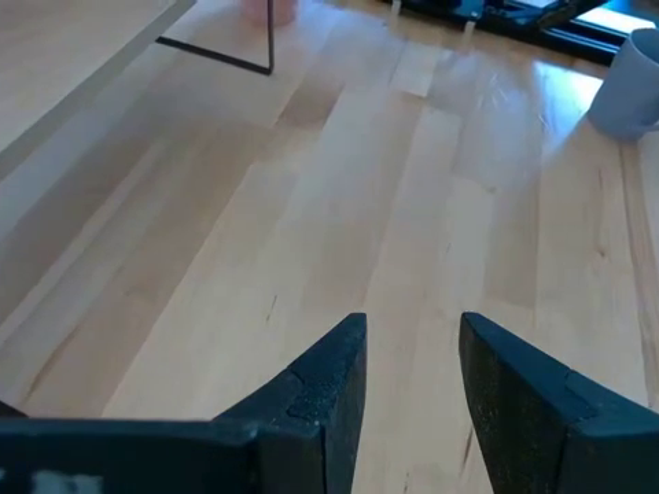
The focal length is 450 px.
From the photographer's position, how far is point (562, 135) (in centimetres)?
50.2

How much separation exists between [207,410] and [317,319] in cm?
10.0

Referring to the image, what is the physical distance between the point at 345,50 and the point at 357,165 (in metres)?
0.199

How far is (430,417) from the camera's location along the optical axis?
0.310 meters

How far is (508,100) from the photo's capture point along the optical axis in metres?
0.528

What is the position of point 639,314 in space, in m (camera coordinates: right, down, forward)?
(0.277, 0.061, 0.370)

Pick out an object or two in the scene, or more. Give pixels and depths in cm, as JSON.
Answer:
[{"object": "table", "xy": [380, 206], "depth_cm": 41.7}]

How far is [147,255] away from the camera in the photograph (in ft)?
1.209

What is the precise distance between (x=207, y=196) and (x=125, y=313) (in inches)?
4.84

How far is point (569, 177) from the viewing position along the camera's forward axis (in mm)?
462

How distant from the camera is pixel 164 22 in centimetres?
30.2

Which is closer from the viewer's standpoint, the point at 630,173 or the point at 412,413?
the point at 412,413

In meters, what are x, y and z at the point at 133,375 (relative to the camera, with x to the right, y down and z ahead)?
(-0.133, 0.088, 0.314)

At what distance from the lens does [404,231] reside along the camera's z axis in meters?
0.403

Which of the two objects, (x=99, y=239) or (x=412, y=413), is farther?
(x=99, y=239)

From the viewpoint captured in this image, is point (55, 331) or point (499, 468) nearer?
point (499, 468)

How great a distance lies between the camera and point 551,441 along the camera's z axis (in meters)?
0.059

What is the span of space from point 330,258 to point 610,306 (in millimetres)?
253
